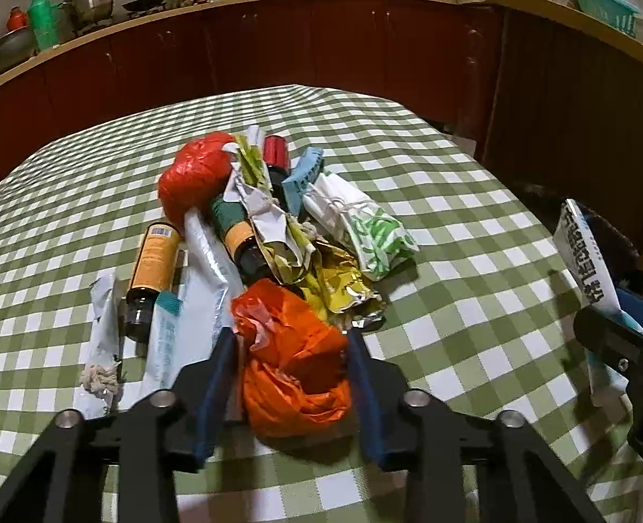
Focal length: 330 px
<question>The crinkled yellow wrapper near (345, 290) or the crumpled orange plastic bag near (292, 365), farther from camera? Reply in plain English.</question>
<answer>The crinkled yellow wrapper is the more distant one.</answer>
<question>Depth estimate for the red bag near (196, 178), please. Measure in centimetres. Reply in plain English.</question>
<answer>18.6cm or so.</answer>
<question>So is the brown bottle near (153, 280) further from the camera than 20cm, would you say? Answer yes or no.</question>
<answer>No.</answer>
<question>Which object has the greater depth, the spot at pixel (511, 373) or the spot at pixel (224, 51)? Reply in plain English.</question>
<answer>The spot at pixel (224, 51) sits farther back.</answer>
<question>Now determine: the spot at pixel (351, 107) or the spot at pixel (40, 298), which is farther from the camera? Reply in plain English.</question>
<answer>The spot at pixel (351, 107) lies farther out.</answer>
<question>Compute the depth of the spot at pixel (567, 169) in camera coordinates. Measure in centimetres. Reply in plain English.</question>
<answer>Around 54.0cm.</answer>
